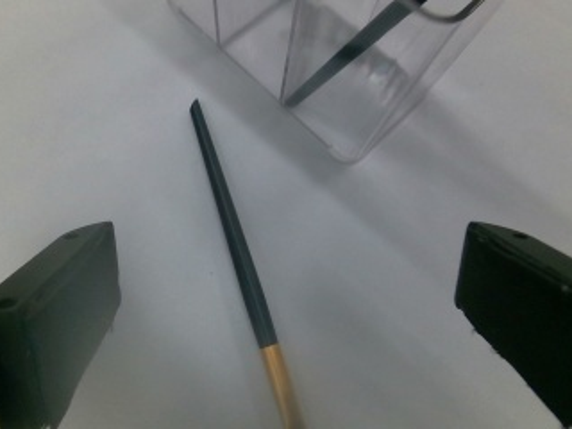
**Between point (x=567, y=372) and the dark-handled brush seen at (x=233, y=231), what's the distance? In metres, please. Answer in JSON.**
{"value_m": 0.111}

**Based on this photo, what's the distance between point (x=324, y=177) and point (x=100, y=370)? In metres, please. Answer in JSON.**
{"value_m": 0.117}

**How far back from the lens is the dark-handled brush seen at (x=233, y=231)? In metres, please. Answer in JSON.**
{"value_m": 0.155}

**Looking from the camera, how much further away is point (x=324, y=177) than point (x=100, y=370)? In metres, please. Answer in JSON.**
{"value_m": 0.031}

**Give me the depth of point (x=311, y=61). In metres, please. Answer in JSON.**
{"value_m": 0.134}

**Camera distance of point (x=467, y=277)? In metres, please. Answer in JSON.**
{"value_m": 0.097}

**For the log: distance between point (x=176, y=240) and point (x=161, y=56)? In metres, please. Answer in JSON.**
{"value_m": 0.089}

